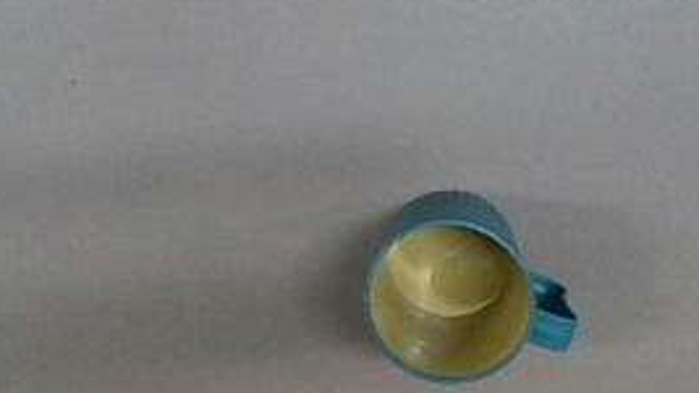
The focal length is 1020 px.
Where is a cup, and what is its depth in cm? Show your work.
Location: (451, 299)
Edges: (430, 196), (489, 372)
Size in pixels = sqrt((489 - 430)^2 + (372 - 196)^2) = 186 px
Physical size: about 10.1 cm
Depth = focal length * physical size / size in pixels = 1020 * 10.1 / 186 = 55.4 cm
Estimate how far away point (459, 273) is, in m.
0.587
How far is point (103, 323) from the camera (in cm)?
60.6
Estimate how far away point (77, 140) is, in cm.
59.4
